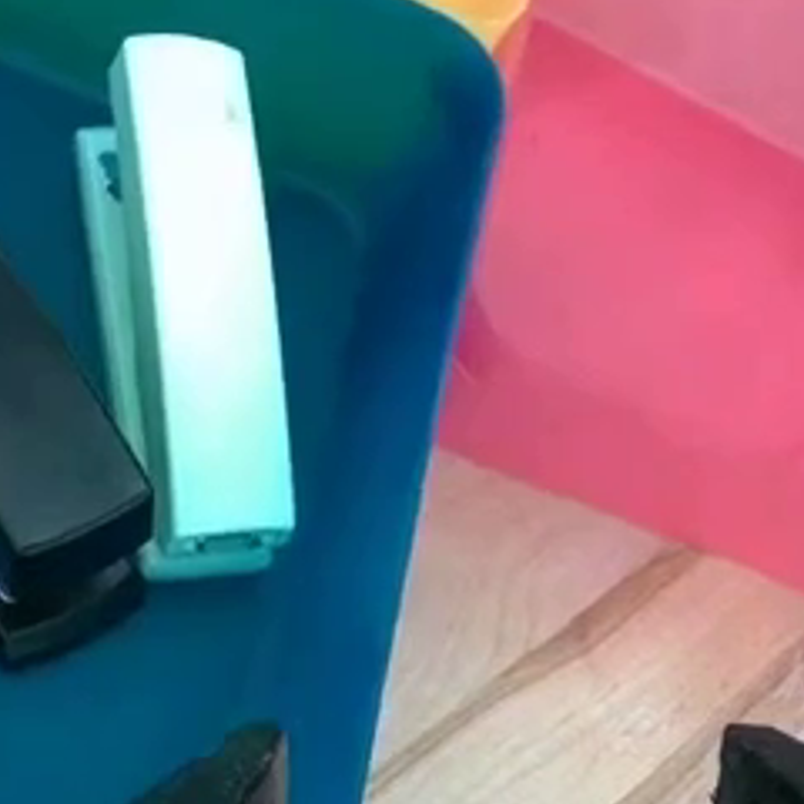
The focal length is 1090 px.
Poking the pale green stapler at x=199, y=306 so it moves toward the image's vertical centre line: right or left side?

Left.

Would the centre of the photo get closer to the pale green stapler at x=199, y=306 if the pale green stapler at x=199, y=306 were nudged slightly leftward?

No.

